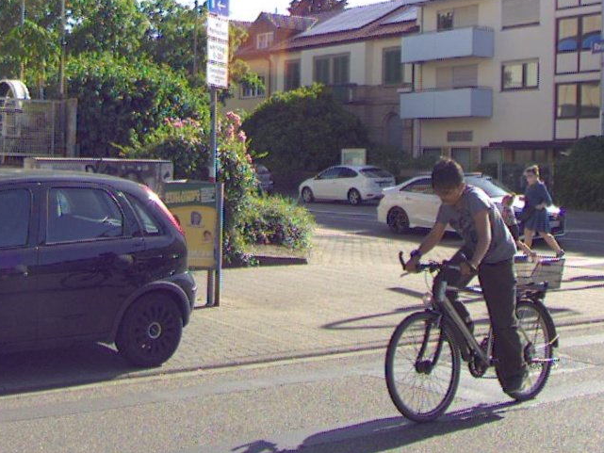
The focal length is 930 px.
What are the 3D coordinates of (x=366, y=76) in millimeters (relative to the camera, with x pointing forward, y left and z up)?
(51061, -3252, 7772)

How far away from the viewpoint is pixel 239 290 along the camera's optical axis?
1043 centimetres

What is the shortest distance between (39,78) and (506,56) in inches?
1354

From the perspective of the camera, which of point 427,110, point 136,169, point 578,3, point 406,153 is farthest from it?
point 427,110

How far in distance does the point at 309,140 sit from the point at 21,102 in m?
33.0

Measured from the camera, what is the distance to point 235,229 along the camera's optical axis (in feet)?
49.3

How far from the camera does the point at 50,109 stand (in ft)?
40.1

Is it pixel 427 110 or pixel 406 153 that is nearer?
pixel 406 153

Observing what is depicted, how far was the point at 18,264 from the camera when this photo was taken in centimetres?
623

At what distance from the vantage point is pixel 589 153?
113 feet

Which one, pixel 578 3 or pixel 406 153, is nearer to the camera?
pixel 578 3

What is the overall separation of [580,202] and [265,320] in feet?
87.3

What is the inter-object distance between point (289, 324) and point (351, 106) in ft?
141

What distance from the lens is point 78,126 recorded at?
1320cm

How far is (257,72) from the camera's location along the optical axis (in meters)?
58.3

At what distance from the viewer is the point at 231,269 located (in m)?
12.0

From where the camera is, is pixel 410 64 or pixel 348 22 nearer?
pixel 410 64

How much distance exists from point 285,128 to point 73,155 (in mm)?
33927

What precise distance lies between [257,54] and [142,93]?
45.3 m

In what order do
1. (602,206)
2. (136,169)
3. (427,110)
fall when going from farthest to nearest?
(427,110)
(602,206)
(136,169)

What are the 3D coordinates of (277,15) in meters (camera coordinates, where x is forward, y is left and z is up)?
(58.43, 1.61, 12.71)

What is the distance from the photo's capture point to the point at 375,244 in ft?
55.9

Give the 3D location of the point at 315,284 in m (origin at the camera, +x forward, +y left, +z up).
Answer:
(11.30, -0.11, -0.65)
